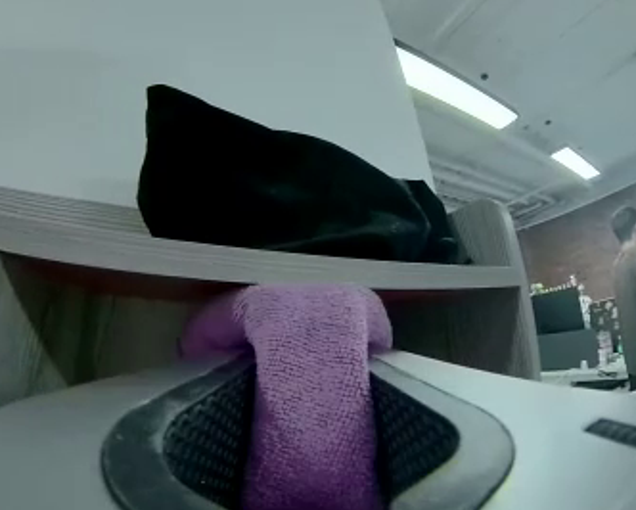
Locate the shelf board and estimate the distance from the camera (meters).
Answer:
[37, 211], 0.153 meters

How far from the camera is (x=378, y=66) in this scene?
38.3 centimetres

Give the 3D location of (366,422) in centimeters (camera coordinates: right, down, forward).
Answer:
(1.5, 5.2, 8.5)

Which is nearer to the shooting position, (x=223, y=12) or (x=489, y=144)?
(x=223, y=12)

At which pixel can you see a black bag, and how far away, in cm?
(267, 192), 15.7 cm

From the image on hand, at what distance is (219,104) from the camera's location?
0.819ft

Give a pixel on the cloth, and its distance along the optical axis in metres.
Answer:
[311,422], 0.082 metres

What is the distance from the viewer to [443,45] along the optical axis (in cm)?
155.9

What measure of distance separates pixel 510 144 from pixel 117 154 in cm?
346.5

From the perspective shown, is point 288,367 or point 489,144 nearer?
point 288,367

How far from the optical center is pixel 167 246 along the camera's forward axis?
8.5 cm

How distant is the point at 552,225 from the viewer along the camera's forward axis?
4.001 meters

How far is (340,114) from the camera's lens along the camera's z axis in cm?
31.8

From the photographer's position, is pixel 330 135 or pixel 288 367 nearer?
pixel 288 367

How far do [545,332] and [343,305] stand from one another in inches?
93.94

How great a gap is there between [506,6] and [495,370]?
218.7cm

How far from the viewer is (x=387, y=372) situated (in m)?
0.085

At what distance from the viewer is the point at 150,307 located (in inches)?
7.52

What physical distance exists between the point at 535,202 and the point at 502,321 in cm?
502.0

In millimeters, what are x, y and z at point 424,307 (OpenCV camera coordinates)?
(88, 45, 238)
